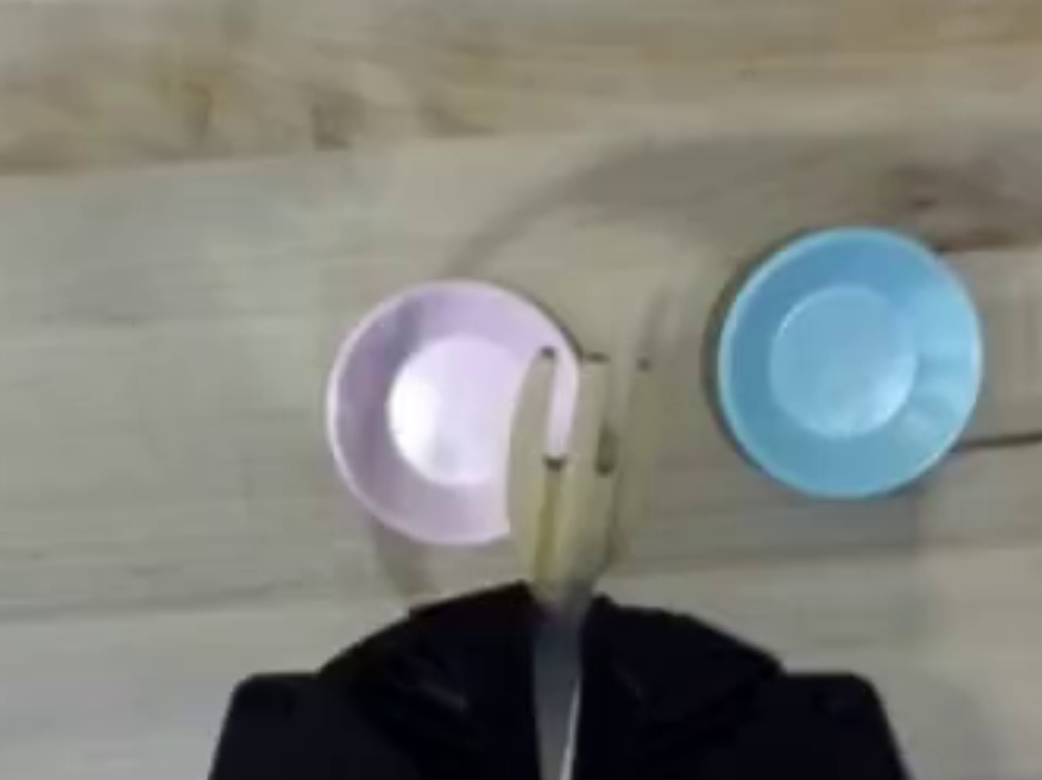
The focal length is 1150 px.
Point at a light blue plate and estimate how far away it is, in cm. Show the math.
Position in the image: (854, 331)
Endpoints: (716, 364), (980, 364)
Apparent size = 980 − 716 = 264 px
Real size ≈ 7.8 cm
Depth = focal length × real size ÷ apparent size = 1150 × 7.8 ÷ 264 = 34.0 cm
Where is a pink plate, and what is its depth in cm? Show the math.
Position in the image: (448, 341)
Endpoints: (375, 514), (518, 296)
Apparent size = √((518 − 375)² + (514 − 296)²) = 261 px
Real size ≈ 7.9 cm
Depth = focal length × real size ÷ apparent size = 1150 × 7.9 ÷ 261 = 34.8 cm
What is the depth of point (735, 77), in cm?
34.0
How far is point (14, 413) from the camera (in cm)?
35.7
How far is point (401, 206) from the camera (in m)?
0.346
